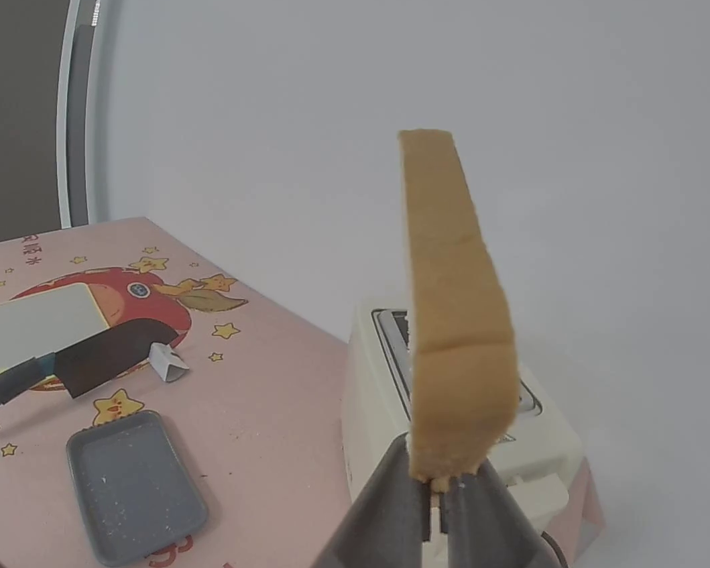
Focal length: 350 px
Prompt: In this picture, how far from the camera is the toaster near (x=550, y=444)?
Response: About 18.2cm.

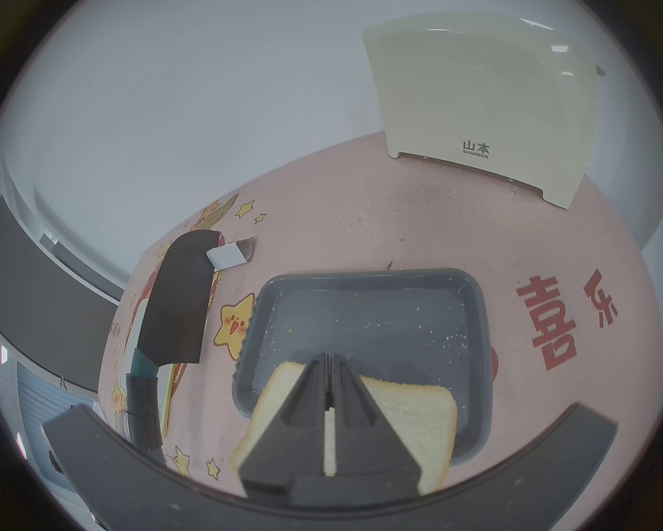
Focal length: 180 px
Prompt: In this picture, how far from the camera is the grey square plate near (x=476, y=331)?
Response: About 7.9cm.

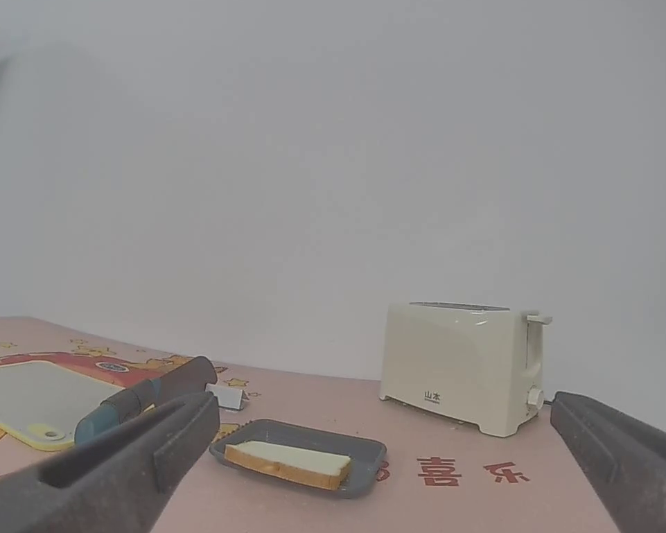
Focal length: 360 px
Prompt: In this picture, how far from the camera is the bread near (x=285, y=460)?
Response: About 29.4cm.

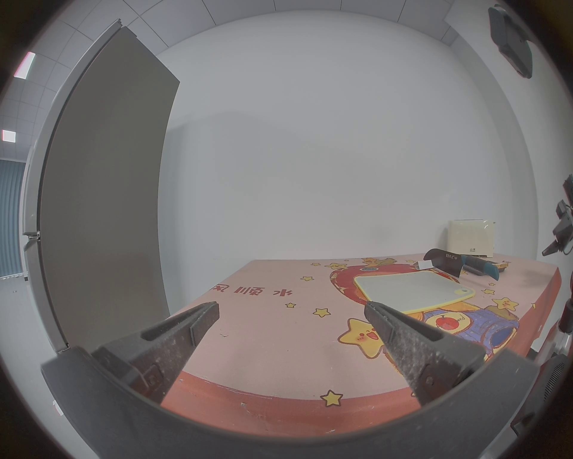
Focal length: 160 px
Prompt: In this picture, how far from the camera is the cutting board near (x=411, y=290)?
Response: About 28.5cm.

